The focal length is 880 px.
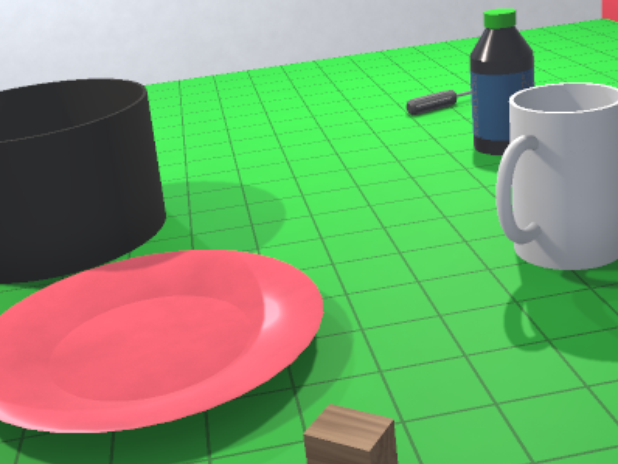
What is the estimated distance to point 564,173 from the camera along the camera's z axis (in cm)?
58.1

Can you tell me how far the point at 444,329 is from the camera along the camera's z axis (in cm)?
55.4

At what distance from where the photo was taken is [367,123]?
989 mm

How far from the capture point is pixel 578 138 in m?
0.570

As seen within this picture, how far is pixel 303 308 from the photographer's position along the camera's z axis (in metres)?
0.569

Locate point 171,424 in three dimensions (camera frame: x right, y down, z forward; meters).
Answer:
(-0.076, 0.106, 0.494)

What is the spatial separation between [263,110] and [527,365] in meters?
0.651

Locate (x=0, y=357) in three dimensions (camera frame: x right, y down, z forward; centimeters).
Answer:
(-19.4, 7.9, 55.9)

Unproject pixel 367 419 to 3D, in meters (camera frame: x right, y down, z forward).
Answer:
(0.028, 0.090, 0.430)

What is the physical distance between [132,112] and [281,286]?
208mm

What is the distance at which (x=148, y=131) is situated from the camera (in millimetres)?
737

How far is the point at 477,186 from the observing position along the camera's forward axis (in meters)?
0.771

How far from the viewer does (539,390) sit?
0.484 meters

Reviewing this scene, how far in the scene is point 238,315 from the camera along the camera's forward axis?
23.36 inches
